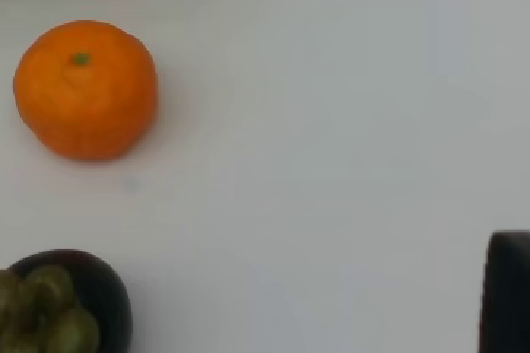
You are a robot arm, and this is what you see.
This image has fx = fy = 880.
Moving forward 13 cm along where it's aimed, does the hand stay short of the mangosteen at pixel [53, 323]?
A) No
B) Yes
B) Yes
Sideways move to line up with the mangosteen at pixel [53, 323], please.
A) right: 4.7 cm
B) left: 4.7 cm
B) left: 4.7 cm
